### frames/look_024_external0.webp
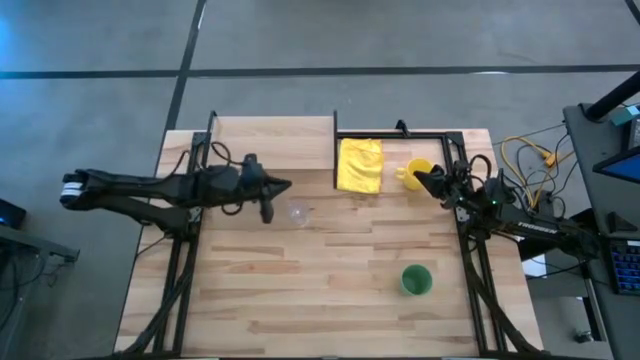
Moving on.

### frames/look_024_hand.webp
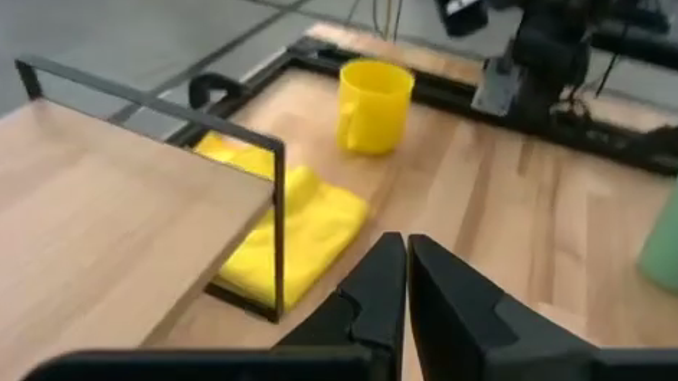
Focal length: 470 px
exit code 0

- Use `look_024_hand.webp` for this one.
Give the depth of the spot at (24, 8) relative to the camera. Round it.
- Roughly 271 cm.
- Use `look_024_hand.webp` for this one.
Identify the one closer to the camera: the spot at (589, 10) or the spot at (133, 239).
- The spot at (133, 239).
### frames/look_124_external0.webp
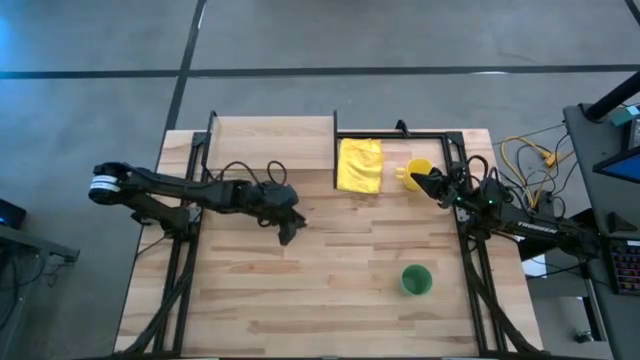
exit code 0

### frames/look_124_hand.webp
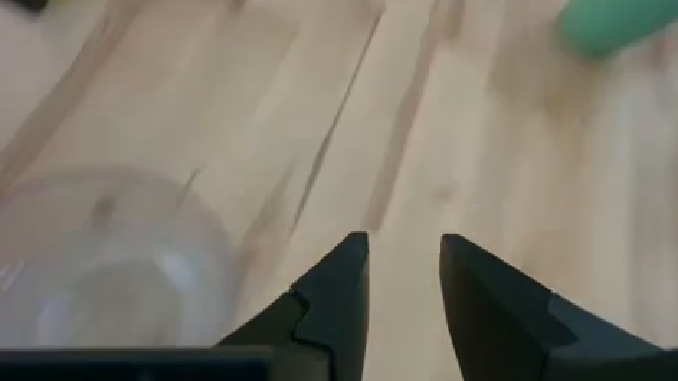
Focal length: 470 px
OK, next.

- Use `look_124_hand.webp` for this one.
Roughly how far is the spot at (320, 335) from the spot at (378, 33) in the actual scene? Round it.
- Roughly 28 cm.
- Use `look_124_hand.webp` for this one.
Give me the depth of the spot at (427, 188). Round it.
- Roughly 28 cm.
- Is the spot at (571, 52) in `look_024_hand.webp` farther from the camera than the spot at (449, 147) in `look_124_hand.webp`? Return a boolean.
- True
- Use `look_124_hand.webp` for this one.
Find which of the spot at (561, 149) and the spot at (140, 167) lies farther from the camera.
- The spot at (561, 149).
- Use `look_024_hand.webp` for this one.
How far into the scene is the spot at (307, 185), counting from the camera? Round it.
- Roughly 49 cm.
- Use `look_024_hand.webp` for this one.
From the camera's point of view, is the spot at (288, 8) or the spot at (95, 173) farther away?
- The spot at (288, 8).
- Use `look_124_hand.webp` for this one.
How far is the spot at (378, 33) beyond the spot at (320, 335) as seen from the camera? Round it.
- Roughly 25 cm.
